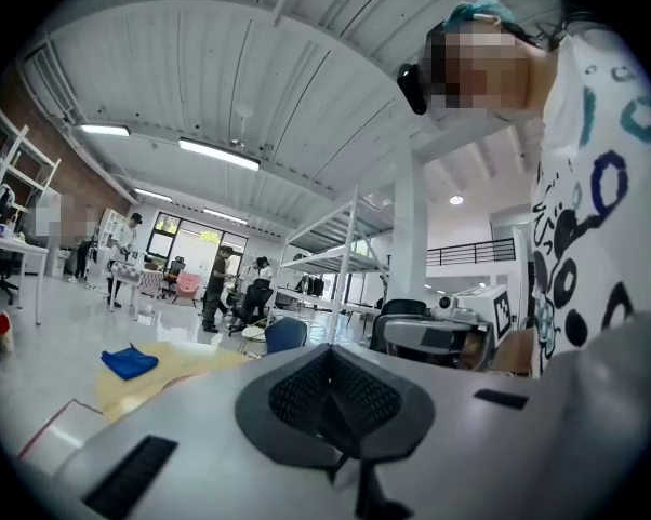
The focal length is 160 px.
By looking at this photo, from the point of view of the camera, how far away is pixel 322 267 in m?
2.274

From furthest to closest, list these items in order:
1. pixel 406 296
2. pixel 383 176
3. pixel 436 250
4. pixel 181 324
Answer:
pixel 436 250, pixel 181 324, pixel 383 176, pixel 406 296

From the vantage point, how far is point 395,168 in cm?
178.5

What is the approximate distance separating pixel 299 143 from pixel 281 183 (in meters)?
1.115

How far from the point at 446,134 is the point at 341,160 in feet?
4.638

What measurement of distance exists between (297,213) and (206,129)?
2770mm

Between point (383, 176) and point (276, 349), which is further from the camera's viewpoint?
point (383, 176)

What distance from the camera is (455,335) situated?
5.19 inches

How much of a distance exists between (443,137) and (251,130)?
7.525 ft

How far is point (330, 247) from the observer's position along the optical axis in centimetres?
281.5

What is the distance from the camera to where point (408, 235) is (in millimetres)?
1298

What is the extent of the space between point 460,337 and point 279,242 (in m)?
6.057

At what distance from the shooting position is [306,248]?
314.8 centimetres

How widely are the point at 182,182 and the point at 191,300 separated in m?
3.414

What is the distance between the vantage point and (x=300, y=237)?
8.469 feet

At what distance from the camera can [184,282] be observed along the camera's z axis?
363.4 cm

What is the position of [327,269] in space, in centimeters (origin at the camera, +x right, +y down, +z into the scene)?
(2.4, 14.3, 239.1)

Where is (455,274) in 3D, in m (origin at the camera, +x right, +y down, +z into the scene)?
(5.413, 0.563, 5.740)

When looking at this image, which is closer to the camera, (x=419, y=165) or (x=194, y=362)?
(x=194, y=362)

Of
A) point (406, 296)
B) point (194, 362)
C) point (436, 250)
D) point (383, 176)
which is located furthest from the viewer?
point (436, 250)

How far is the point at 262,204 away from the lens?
3960mm

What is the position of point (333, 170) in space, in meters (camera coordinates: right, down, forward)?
(0.127, -1.417, 2.399)

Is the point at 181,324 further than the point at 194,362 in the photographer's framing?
Yes
